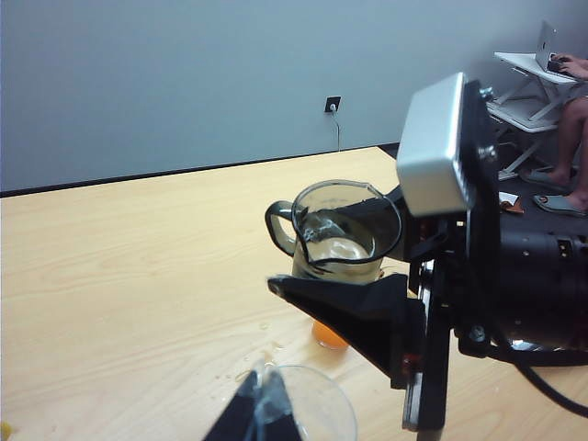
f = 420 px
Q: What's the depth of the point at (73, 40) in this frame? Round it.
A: approx. 153cm
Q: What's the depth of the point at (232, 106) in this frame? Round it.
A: approx. 205cm
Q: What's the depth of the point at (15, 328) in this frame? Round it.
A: approx. 45cm
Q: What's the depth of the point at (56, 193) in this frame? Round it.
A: approx. 65cm
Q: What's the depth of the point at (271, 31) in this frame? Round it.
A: approx. 191cm
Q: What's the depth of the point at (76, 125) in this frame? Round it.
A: approx. 173cm
